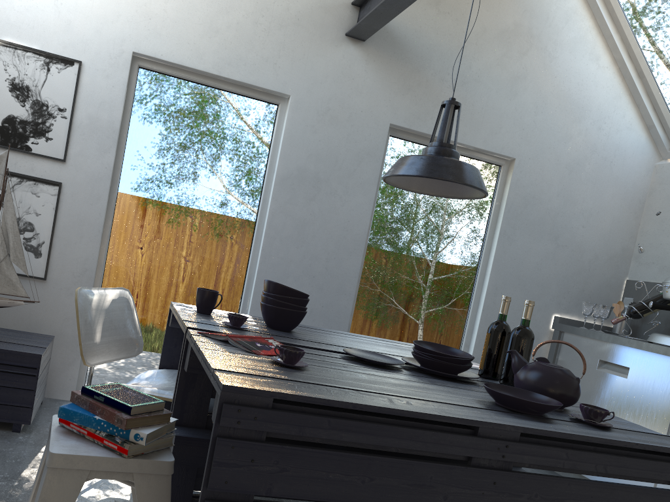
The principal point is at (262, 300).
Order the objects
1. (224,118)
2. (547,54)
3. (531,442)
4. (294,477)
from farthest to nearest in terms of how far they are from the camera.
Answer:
(547,54) > (224,118) > (531,442) > (294,477)

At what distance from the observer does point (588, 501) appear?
1.58m

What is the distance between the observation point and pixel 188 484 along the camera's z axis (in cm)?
210

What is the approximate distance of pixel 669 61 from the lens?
3883 millimetres

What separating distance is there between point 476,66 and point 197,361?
3.10 meters

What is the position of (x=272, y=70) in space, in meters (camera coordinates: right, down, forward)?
(0.07, -1.43, 3.55)

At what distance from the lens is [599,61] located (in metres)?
4.08

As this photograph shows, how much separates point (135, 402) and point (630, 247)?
4.20 meters

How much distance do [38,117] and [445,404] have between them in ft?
9.12

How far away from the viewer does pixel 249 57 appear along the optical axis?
3509 mm

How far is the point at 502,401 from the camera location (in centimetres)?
172

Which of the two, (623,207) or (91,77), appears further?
(623,207)

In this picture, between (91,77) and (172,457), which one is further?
(91,77)

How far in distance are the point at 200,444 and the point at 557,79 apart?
3.69 m

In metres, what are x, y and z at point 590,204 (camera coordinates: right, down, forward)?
(2.40, -0.70, 4.20)

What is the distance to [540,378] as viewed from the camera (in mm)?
1897

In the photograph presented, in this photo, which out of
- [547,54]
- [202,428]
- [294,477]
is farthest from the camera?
[547,54]

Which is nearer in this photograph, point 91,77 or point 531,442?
point 531,442

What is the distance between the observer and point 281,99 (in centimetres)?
364

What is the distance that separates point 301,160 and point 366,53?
812mm

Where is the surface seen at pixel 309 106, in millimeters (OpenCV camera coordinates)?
(302, -1226, 3633)

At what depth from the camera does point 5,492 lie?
223cm

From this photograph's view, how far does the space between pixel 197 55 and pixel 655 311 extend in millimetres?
3370
